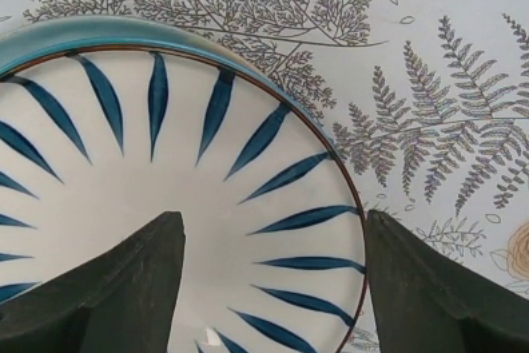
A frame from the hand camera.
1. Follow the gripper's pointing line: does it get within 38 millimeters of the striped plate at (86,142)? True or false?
False.
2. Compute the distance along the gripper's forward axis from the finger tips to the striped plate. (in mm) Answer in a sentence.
Only counting the approach direction, the striped plate is forward of the fingertip plane by 66 millimeters.
